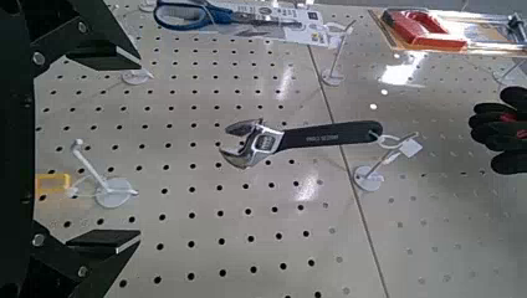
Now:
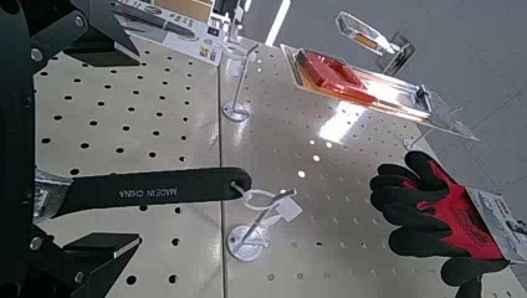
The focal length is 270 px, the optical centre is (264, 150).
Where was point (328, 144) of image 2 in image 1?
[417, 91]
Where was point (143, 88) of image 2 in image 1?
[259, 73]
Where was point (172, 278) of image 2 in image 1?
[325, 205]
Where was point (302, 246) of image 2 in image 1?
[410, 177]
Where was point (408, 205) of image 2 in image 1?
[508, 135]
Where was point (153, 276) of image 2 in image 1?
[312, 204]
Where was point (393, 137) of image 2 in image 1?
[482, 72]
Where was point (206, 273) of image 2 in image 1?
[346, 201]
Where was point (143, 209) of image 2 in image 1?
[291, 162]
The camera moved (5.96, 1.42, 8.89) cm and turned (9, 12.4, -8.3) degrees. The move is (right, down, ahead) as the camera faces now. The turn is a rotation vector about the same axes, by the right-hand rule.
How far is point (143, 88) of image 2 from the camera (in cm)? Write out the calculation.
Same point in image 1: (259, 73)
Lens distortion: small
Without the rotation = (259, 73) rotated by (-9, -12.4, 8.3) degrees = (209, 112)
Parallax in x = 209 - 143 = 66 px
Pixels from centre = 209 - 264 = -55 px
Depth = (focal length · move right - pixels from centre · move ahead) / parallax = (270 · 5.96 - (-55) · 8.89) / 66 = (1609.2 - (-488.95)) / 66 = 2098.15 / 66 = 31.8 cm
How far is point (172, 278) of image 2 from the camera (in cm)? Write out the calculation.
Same point in image 1: (325, 205)
Lens distortion: small
Without the rotation = (325, 205) rotated by (-9, -12.4, 8.3) degrees = (255, 254)
Parallax in x = 255 - 172 = 83 px
Pixels from centre = 255 - 264 = -9 px
Depth = (focal length · move right - pixels from centre · move ahead) / parallax = (270 · 5.96 - (-9) · 8.89) / 83 = (1609.2 - (-80.01)) / 83 = 1689.21 / 83 = 20.4 cm
